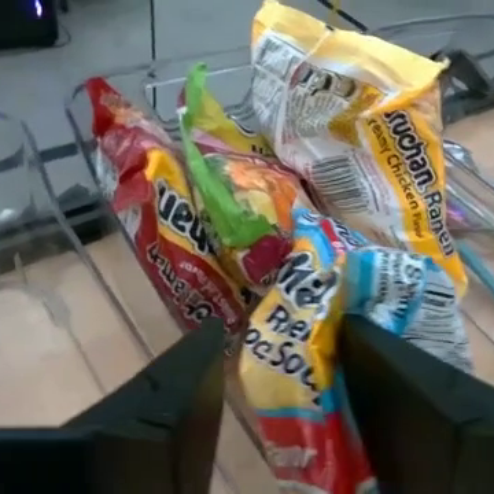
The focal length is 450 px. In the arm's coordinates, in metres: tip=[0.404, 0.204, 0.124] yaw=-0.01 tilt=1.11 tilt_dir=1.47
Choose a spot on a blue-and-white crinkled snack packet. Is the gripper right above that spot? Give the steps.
Blue-and-white crinkled snack packet: at (398, 297)
Going straight down, the gripper lands at: (279, 329)
Error right in the picture ≈ 0.024 m
Error up in the picture ≈ 0.002 m
Picture right, in the arm's axes = (cos(yaw), sin(yaw)) = (cos(-0.01), sin(-0.01)) = (1.000, -0.010)
Picture up, in the arm's axes = (-sin(yaw), cos(yaw)) = (0.010, 1.000)
Move = error right × picture right + error up × picture up = 0.024 × (1.000, -0.010) + 0.002 × (0.010, 1.000) = (0.024, 0.002) m
New position = tip + move = (0.404, 0.204) + (0.024, 0.002) = (0.428, 0.206) m
Distance to move = √(0.024² + 0.002²) = 0.024 m
Lined up (within 0.02 m)? 0.024 ≥ 0.02, so no
